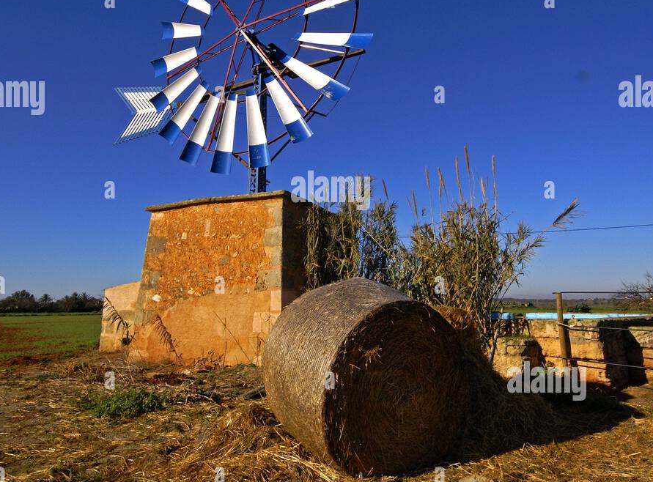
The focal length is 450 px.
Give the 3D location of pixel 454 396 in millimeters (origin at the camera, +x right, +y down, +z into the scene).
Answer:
(1411, 1701, 5003)

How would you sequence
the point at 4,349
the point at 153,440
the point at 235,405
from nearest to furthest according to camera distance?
1. the point at 153,440
2. the point at 235,405
3. the point at 4,349

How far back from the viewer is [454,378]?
197 inches

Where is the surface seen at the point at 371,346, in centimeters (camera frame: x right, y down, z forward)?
(43, 99, 432)

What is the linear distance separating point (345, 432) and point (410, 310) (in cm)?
131

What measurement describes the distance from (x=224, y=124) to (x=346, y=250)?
4.84 meters

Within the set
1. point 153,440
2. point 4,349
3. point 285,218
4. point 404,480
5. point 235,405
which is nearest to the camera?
point 404,480

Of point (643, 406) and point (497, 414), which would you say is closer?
point (497, 414)

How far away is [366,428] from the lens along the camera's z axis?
4.28 meters

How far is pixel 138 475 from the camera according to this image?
416 cm

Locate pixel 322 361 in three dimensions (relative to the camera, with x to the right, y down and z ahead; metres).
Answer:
(-0.03, 1.09, 4.13)

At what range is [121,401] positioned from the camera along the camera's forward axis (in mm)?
6424

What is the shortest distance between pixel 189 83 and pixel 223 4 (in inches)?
95.3

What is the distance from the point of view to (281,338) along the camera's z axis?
4.68 metres

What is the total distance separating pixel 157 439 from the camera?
5.19 metres

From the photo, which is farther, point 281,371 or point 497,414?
point 497,414

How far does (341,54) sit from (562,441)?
8.71 metres

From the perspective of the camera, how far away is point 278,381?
454 cm

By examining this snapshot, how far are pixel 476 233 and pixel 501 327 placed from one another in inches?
73.7

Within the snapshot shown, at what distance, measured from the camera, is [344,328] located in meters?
4.22

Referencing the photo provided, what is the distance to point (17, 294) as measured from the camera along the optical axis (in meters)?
68.2

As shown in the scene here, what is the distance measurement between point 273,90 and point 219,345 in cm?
608

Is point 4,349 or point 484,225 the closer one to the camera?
point 484,225
